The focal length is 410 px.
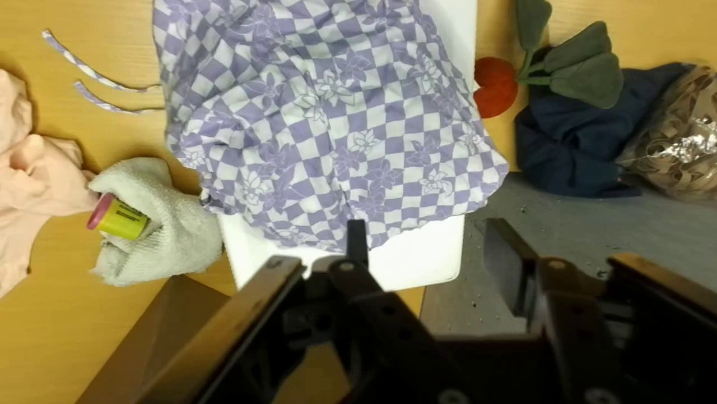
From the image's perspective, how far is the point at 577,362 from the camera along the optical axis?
0.252 ft

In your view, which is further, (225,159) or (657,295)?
(225,159)

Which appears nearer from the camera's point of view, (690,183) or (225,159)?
(225,159)

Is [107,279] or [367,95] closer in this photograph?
[367,95]

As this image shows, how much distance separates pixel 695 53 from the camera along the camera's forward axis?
23.54 inches

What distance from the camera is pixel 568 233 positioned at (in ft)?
1.643

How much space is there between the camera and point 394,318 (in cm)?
9.1

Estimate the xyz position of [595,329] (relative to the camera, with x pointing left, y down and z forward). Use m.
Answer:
(-0.049, 0.026, 0.086)

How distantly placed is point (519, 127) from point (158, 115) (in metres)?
0.489

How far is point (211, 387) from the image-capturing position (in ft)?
0.249

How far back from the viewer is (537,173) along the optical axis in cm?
59.4

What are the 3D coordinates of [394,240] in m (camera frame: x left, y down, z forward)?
(-0.042, 0.045, 0.473)

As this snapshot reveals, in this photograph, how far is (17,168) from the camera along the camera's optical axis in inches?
19.57

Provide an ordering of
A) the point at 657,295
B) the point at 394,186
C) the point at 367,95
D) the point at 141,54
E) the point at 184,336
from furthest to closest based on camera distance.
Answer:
1. the point at 184,336
2. the point at 141,54
3. the point at 394,186
4. the point at 367,95
5. the point at 657,295

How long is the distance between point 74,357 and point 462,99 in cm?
71.7

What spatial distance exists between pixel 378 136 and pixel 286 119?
0.235 ft

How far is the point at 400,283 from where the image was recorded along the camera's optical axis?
509mm

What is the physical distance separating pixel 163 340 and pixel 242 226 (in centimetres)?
20.9

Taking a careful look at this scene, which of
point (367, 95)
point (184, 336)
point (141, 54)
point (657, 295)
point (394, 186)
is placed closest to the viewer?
point (657, 295)

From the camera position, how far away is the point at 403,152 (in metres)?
0.326

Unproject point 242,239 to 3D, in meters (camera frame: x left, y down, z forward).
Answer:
(0.122, 0.039, 0.432)

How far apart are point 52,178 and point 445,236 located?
480 millimetres

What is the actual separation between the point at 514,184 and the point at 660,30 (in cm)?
28.7
